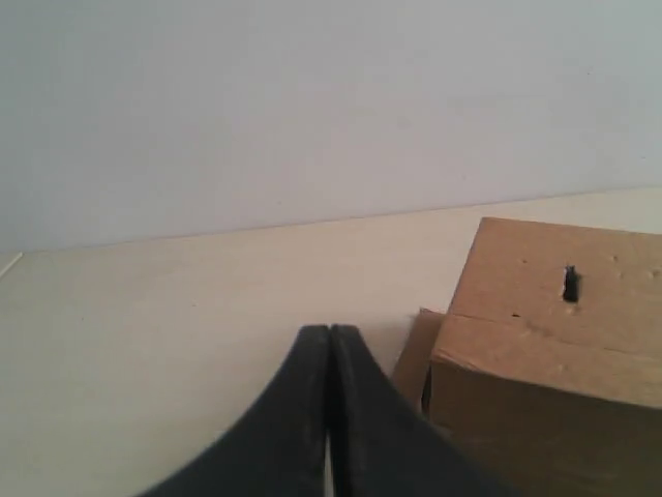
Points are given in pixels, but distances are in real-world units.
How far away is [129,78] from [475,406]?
0.524m

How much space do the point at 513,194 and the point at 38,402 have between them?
608 mm

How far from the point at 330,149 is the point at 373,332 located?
0.278 m

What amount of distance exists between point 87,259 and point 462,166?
0.511m

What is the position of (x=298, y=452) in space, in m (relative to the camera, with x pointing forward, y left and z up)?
(0.068, 0.004, -0.030)

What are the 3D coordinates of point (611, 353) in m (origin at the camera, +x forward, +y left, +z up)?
(0.268, -0.147, -0.067)

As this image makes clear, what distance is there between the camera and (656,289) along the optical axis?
0.316 meters

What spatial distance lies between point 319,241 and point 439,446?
58.6 cm

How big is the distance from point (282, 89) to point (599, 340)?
1.502 ft

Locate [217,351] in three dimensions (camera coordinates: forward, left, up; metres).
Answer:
(0.469, 0.102, -0.116)

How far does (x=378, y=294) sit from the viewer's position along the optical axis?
1.745 ft

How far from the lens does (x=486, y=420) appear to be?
0.270 metres

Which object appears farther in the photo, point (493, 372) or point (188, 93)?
point (188, 93)

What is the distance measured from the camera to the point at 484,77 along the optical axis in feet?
2.082

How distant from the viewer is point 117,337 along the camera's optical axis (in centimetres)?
50.3

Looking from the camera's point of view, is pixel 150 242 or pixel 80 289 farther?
pixel 150 242

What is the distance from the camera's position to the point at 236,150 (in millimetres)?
652

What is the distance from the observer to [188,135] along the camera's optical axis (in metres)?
0.637

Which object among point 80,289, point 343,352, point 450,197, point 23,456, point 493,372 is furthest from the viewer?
point 450,197

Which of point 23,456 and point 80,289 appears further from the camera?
point 80,289

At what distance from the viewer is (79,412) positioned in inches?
16.26

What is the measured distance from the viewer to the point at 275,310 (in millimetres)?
521

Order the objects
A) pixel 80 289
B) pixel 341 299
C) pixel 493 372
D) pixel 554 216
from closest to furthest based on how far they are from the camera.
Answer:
pixel 493 372 < pixel 341 299 < pixel 80 289 < pixel 554 216
